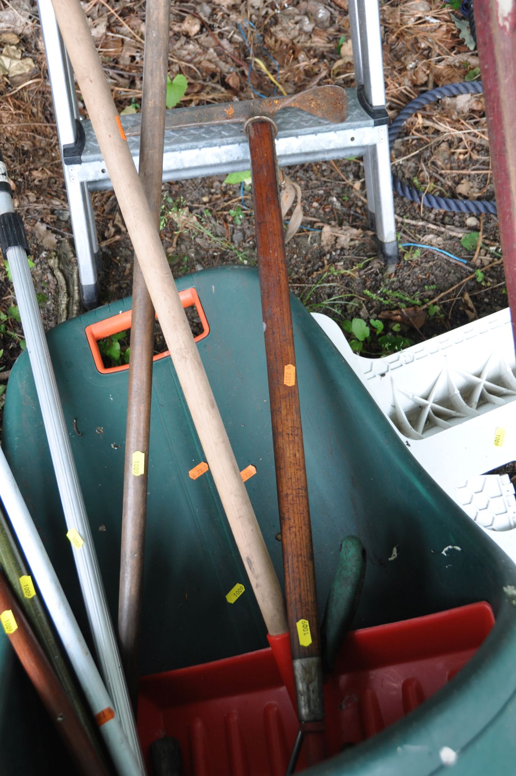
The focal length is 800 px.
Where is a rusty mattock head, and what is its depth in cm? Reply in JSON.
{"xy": [264, 108], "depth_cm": 107.5}
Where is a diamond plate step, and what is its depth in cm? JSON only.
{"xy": [235, 145], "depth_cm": 110.5}
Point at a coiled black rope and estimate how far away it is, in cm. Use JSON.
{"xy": [412, 189], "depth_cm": 135.9}
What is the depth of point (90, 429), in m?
0.978
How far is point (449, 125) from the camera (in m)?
1.407
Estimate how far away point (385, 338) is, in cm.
127.7
